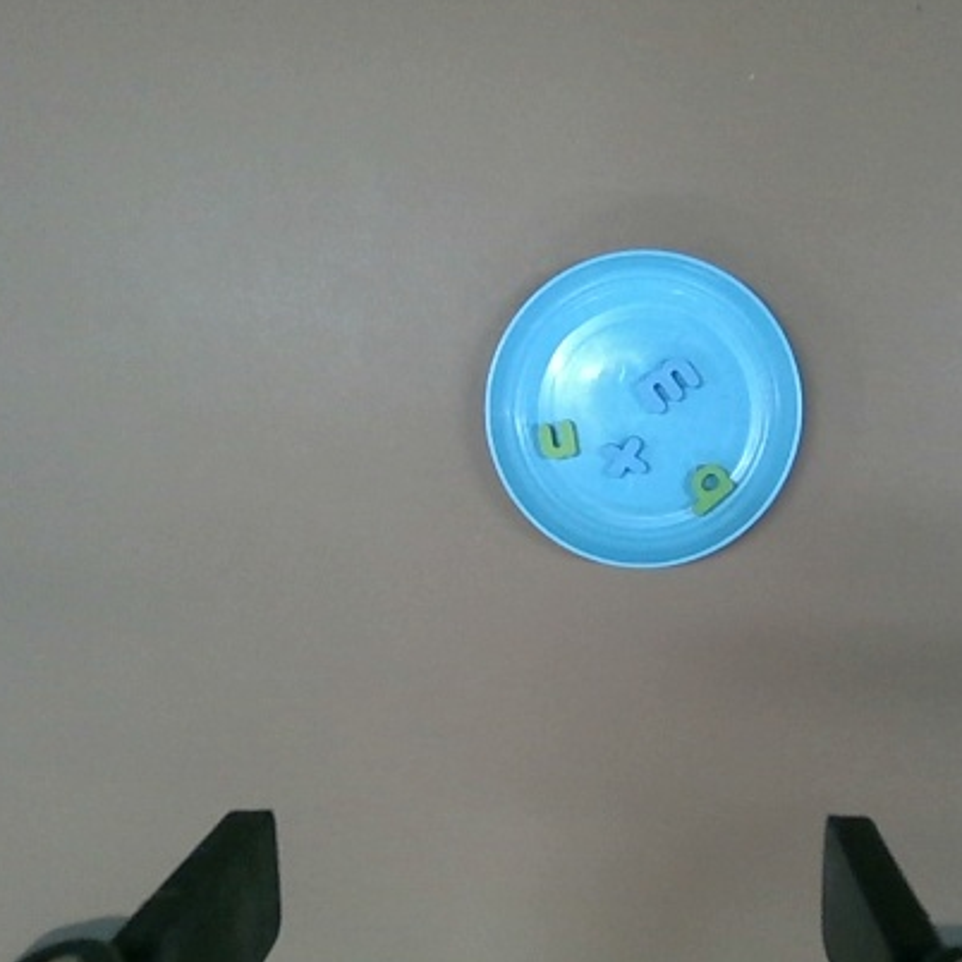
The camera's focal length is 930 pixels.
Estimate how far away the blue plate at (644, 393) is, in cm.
58.9
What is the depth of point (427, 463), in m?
0.620
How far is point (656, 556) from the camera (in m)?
0.601
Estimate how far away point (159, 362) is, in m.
0.618
